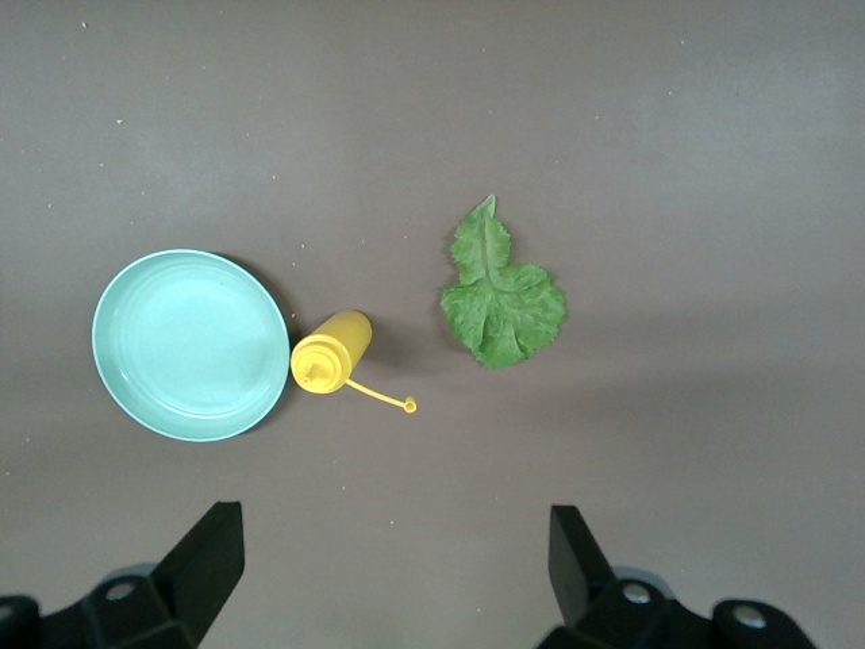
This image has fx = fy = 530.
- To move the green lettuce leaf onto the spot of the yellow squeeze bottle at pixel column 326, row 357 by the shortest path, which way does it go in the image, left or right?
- Left.
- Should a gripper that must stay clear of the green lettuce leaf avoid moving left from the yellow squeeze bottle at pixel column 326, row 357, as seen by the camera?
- No.
